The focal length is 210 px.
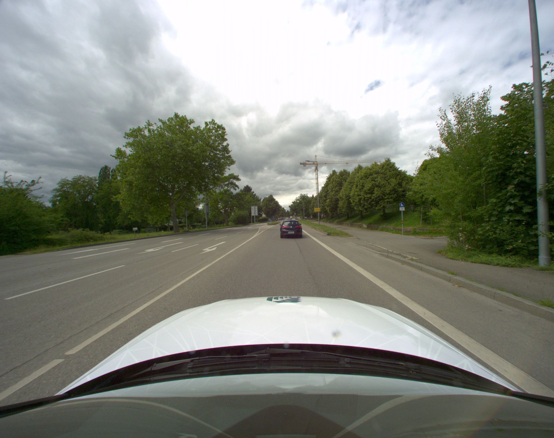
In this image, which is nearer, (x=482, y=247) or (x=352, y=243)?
(x=482, y=247)

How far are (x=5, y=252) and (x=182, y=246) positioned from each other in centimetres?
1067

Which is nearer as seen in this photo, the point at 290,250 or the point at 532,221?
the point at 532,221

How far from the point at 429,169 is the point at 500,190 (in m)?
2.07

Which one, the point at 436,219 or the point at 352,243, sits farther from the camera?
the point at 352,243

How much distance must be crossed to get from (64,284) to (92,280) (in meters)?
0.52

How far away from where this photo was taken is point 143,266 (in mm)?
7018

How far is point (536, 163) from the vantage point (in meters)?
6.38

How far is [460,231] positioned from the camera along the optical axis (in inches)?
292

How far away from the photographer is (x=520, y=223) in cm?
580

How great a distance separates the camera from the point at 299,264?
22.8 feet

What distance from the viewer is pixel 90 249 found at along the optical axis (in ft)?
38.6

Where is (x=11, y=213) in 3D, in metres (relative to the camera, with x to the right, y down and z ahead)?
(-17.18, -0.28, 13.24)

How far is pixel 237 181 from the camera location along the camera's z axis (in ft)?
145

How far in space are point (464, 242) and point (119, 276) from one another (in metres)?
11.2

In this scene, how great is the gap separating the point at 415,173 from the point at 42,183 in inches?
854

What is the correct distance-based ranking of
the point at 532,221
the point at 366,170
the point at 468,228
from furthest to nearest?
the point at 366,170, the point at 468,228, the point at 532,221

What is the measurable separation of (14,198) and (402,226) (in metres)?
30.3

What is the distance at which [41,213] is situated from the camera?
15.8 meters

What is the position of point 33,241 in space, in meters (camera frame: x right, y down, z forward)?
(-17.64, 1.68, 14.79)

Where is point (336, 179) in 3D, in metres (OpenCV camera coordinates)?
(11.81, -8.10, 44.12)

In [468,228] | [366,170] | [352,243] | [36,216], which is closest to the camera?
[468,228]

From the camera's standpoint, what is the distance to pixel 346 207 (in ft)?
117
